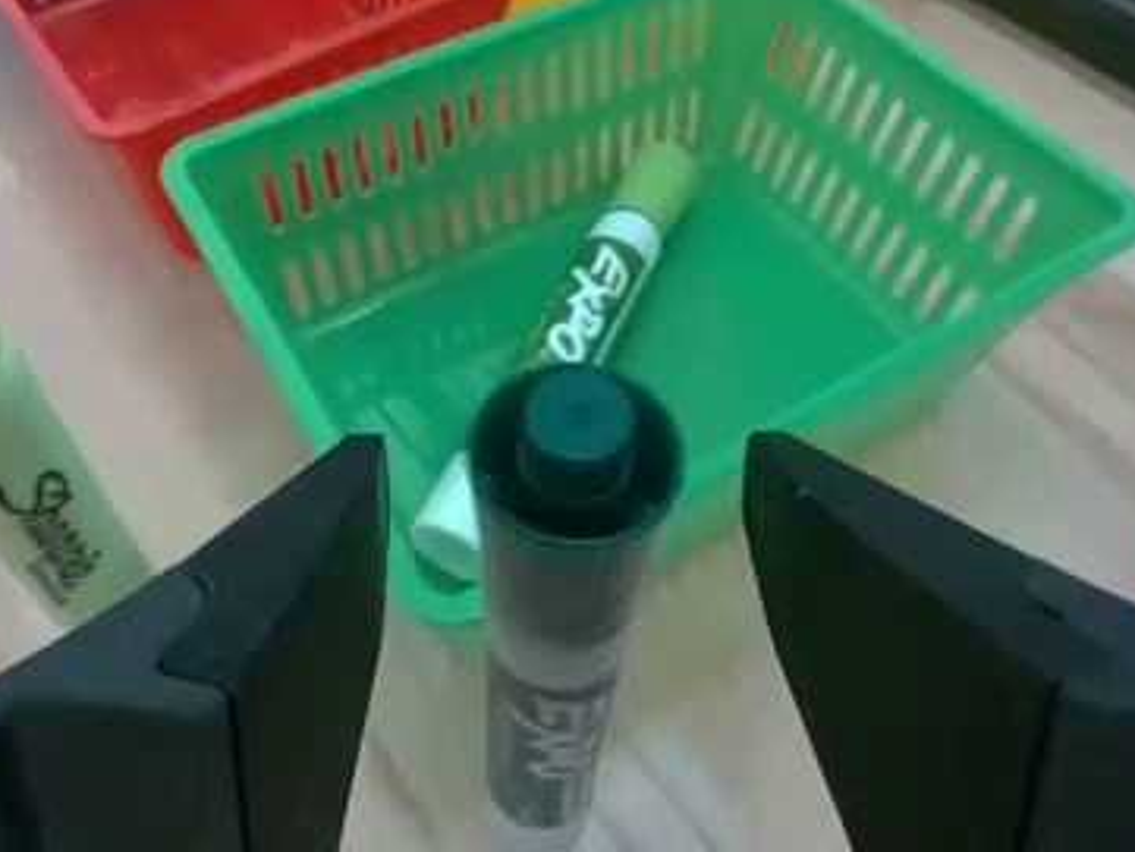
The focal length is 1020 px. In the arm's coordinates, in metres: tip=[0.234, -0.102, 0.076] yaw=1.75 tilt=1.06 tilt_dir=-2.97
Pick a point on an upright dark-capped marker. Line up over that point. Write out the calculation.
Upright dark-capped marker: pixel (567, 586)
Where the gripper would land: (525, 738)
Offset right in the picture: about -0.002 m
Offset up in the picture: about -0.019 m (measured in the arm's xy plane; from this camera angle, the point appears above the landing spot)
Picture right, in the arm's axes = (cos(yaw), sin(yaw)) = (cos(1.75), sin(1.75)) = (-0.178, 0.984)
Picture up, in the arm's axes = (-sin(yaw), cos(yaw)) = (-0.984, -0.178)
Move = offset right * picture right + offset up * picture up = -0.002 * (-0.178, 0.984) + (-0.019) * (-0.984, -0.178) = (0.019, 0.001) m
Goal = tip + move = (0.234, -0.102) + (0.019, 0.001) = (0.253, -0.101) m
Distance to move = sqrt(0.019^2 + 0.001^2) = 0.019 m
Already lined up (within 0.02 m)? 0.019 < 0.02, so yes
